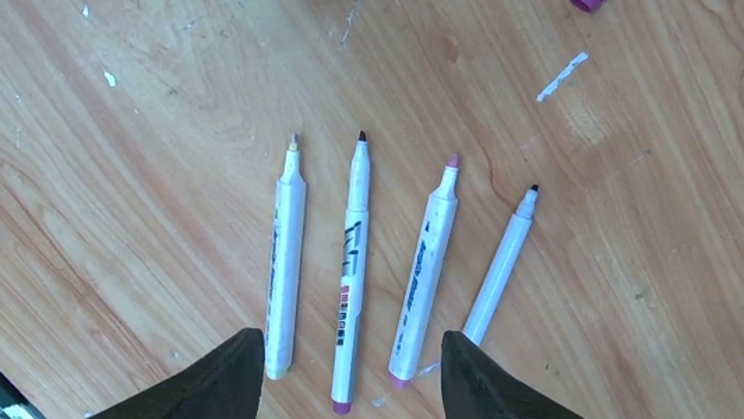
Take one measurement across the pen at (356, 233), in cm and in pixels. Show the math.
True size ≈ 13.1 cm
Endpoints: (342, 414), (364, 132)
Size in pixels = √((364 − 342)² + (414 − 132)²) = 283 px
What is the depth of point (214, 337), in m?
0.260
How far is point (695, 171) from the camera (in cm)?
23.6
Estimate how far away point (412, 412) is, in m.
0.273
